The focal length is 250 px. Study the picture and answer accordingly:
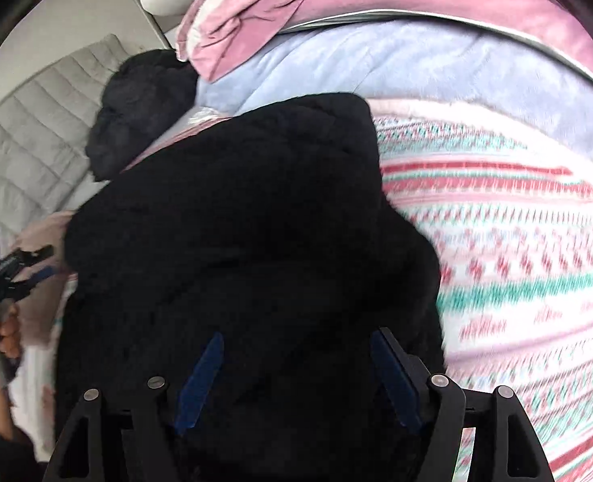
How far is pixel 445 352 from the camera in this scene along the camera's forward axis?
13.2 cm

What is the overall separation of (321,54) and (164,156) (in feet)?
0.73

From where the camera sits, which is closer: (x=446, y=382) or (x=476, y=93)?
(x=446, y=382)

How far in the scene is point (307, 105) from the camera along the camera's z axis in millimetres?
245

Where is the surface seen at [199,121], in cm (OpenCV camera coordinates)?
(-21.8, -27.5, 48.7)

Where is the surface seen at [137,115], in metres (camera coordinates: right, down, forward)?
(-0.395, -0.326, 0.471)

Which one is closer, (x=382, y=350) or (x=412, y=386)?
(x=412, y=386)

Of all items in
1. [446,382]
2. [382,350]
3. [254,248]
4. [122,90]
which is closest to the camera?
[446,382]

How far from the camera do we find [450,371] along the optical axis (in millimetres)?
125

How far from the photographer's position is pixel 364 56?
22.4 centimetres

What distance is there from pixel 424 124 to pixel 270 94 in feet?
0.70

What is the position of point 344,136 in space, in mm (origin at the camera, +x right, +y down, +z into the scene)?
(45, -101, 220)

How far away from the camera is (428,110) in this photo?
25.3 cm

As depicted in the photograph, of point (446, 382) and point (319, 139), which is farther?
point (319, 139)

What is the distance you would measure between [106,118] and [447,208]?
2.574 ft

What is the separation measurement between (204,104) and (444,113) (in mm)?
358

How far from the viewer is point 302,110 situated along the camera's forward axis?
0.24 metres

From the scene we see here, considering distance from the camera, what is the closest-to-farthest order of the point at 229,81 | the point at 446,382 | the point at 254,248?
the point at 446,382 < the point at 254,248 < the point at 229,81

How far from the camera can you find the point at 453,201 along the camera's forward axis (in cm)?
19.5

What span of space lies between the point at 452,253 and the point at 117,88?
0.79 metres

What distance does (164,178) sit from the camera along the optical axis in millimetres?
225

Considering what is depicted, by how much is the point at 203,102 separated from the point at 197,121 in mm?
178

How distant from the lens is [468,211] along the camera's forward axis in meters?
0.19
